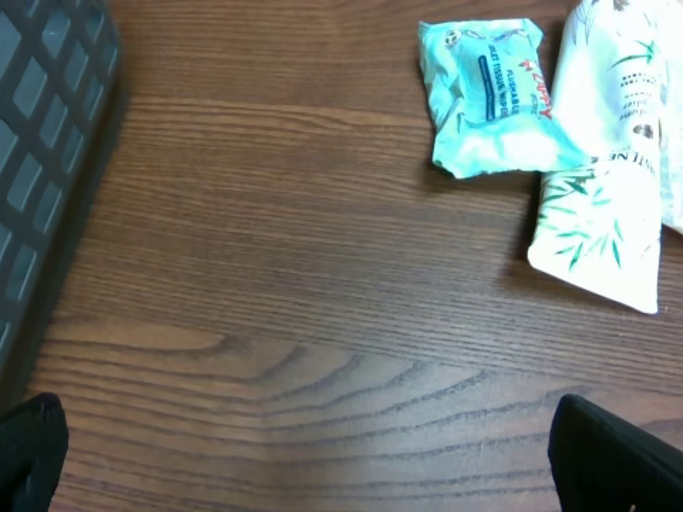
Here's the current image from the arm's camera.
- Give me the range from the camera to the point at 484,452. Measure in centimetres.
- Approximately 22.3 cm.
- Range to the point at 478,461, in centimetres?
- Approximately 22.1 cm.
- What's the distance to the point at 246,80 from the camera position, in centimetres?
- Approximately 32.2 cm.
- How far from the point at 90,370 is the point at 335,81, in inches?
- Approximately 9.4 in.
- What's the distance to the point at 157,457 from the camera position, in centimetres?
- Approximately 22.2 cm.
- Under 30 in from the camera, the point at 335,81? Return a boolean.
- True
